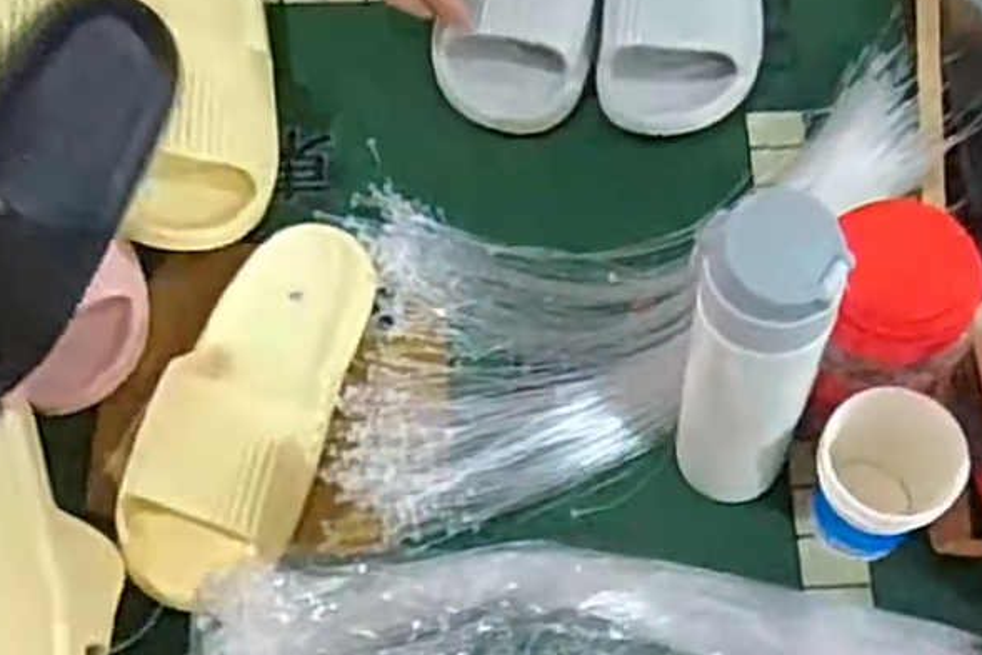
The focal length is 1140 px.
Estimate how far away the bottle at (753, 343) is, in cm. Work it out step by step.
Opposite edges: (795, 188), (706, 498)
Actual size ≈ 16.3 cm
Apparent size = √((795 − 706)² + (498 − 188)²) = 323 px
Depth = focal length × actual size / apparent size = 1140 × 16.3 / 323 = 57.5 cm
